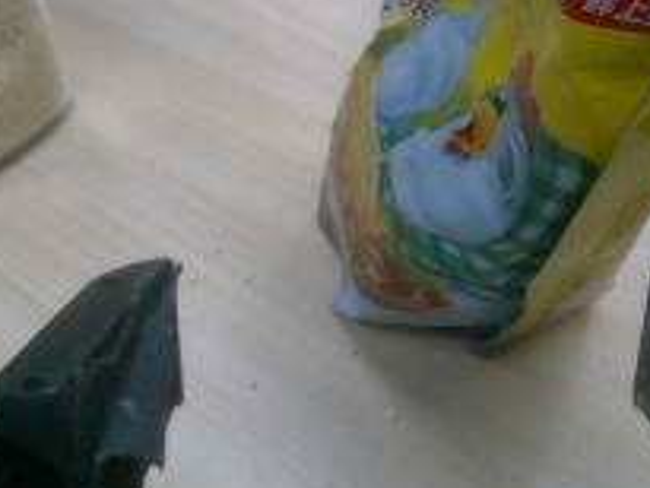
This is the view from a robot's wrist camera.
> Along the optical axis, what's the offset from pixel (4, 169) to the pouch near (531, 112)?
-0.123 meters
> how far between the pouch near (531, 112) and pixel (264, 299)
0.107 meters
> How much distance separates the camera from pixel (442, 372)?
0.182 meters
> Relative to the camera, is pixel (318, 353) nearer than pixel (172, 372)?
Nope
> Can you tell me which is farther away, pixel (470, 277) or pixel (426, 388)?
Pixel (426, 388)
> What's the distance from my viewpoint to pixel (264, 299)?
0.198 meters
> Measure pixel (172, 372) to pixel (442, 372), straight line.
0.102 meters
